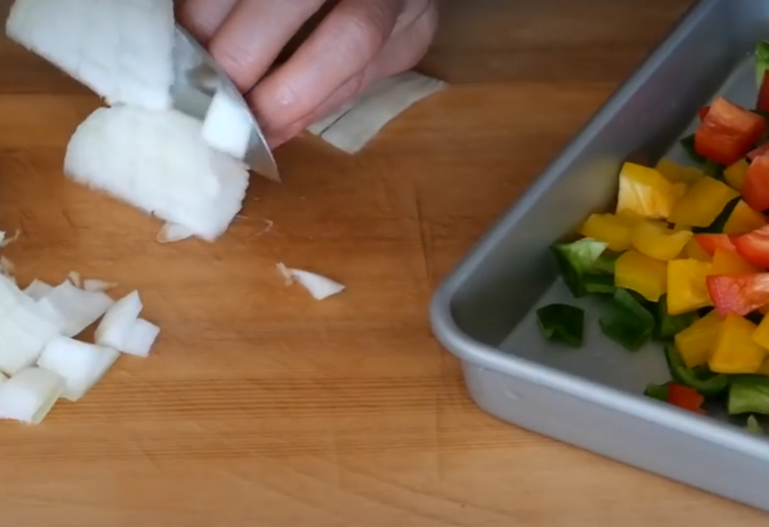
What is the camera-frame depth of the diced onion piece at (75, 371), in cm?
64.3
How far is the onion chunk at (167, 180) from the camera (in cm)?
68.7
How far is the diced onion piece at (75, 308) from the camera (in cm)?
66.2
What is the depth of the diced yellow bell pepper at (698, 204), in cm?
67.0
